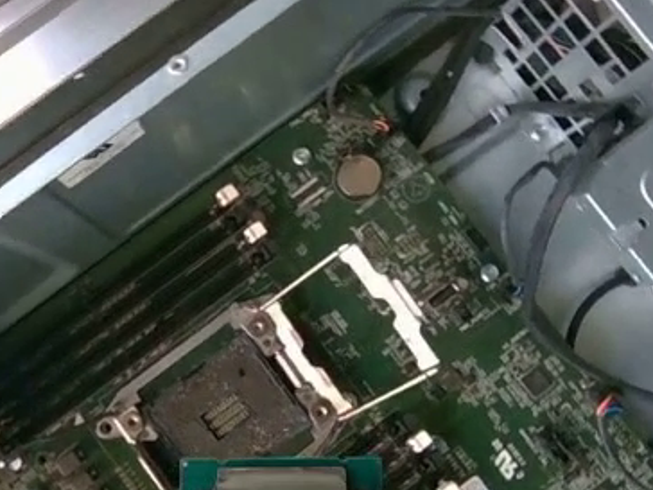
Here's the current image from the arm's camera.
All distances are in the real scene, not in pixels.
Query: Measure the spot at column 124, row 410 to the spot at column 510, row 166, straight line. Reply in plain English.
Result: Around 8.5 inches.
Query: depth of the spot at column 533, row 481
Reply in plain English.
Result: Around 12.8 inches.
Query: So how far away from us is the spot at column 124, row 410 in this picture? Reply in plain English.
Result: 12.1 inches from the camera.
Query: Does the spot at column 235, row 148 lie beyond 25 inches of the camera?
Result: no
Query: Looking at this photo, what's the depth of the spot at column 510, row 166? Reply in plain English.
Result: Looks like 14.1 inches.
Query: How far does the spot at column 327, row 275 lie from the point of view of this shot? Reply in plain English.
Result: It's about 12.9 inches away.
